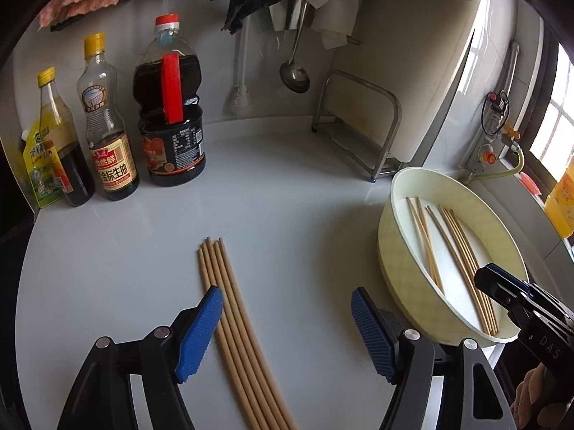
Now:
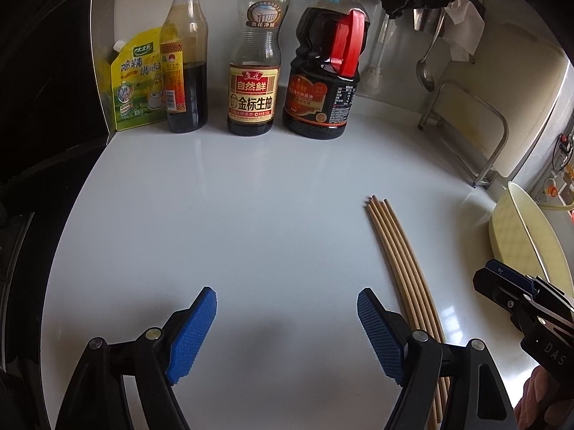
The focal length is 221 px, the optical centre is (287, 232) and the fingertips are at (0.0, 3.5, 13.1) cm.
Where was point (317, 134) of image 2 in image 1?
[173, 182]
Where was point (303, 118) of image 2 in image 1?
[157, 171]
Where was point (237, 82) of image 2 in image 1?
[94, 160]
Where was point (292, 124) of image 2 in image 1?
[153, 178]
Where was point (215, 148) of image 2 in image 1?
[106, 212]
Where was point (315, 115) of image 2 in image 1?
[164, 166]
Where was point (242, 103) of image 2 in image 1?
[104, 177]
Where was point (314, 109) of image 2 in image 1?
[161, 162]
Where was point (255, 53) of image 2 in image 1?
[100, 131]
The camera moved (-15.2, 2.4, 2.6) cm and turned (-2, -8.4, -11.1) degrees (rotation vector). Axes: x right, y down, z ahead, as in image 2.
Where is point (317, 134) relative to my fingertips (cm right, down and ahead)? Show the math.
Match in image 1: (173, 182)
Lens distortion: too large to triangulate
Depth by eye: about 29.0 cm
Right of the camera: about 4.3 cm
Down from the camera: about -13.9 cm
Offset = (right, down, depth) - fingertips = (4.3, -13.9, 29.0) - (0.0, 3.5, 13.1) = (4.3, -17.4, 15.9) cm
Would closing now pinch that exact spot? no
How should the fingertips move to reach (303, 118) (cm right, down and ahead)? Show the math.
Match in image 1: (157, 171)
Lens distortion: too large to triangulate
Depth by eye: about 27.4 cm
Right of the camera: about 2.3 cm
Down from the camera: about -15.6 cm
Offset = (right, down, depth) - fingertips = (2.3, -15.6, 27.4) - (0.0, 3.5, 13.1) = (2.3, -19.1, 14.3) cm
Would closing now pinch that exact spot? no
